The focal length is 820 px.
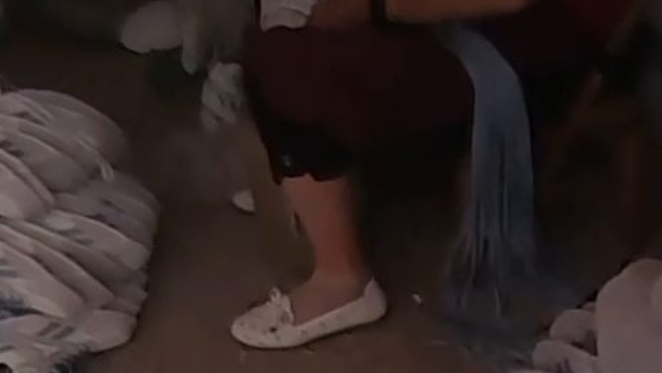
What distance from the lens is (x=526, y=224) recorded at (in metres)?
1.217

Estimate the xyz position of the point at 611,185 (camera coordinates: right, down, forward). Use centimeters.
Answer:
(41.3, -0.2, 124.4)

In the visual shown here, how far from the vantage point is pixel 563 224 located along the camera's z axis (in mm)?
1231

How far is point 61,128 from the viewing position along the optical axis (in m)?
1.288

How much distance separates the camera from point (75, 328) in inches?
48.34

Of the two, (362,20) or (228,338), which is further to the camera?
(228,338)

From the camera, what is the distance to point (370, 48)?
1093mm

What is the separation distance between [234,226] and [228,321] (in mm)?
289

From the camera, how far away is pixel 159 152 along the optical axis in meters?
1.544

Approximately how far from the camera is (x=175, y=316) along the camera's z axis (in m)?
1.311

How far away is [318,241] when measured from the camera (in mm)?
1155

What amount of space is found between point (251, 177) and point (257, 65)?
45.9 centimetres

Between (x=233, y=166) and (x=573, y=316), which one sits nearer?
(x=573, y=316)

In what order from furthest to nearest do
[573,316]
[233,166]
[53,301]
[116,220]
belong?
1. [233,166]
2. [116,220]
3. [53,301]
4. [573,316]

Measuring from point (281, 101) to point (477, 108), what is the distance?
0.268 m

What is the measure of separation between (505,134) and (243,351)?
19.57 inches

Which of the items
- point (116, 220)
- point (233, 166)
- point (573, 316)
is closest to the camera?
point (573, 316)

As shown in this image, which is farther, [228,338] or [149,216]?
[149,216]

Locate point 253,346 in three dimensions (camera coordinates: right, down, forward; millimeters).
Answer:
(-118, 241, 1228)

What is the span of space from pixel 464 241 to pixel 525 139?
172 millimetres

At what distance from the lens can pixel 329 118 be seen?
113.4cm

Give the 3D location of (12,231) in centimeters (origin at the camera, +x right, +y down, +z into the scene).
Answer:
(-48.2, 6.8, 121.4)

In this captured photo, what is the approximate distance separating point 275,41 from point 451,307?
470 millimetres
